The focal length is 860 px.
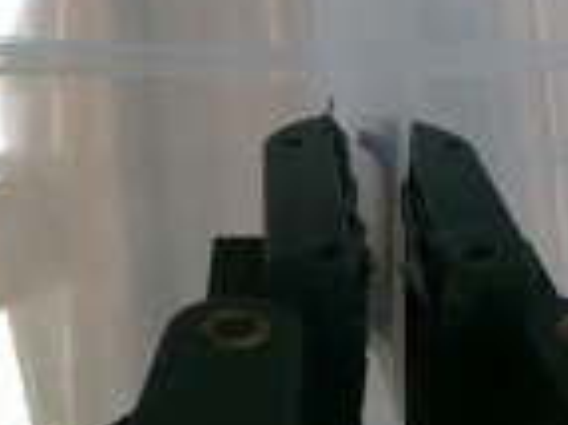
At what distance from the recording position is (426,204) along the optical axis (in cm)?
9.1

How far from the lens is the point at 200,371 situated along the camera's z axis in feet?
0.225

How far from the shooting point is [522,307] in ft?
0.257

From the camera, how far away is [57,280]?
0.267 metres

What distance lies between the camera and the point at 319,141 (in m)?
0.110

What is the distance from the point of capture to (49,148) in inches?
10.57

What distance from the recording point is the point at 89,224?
0.892 ft

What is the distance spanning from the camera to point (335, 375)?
0.083m
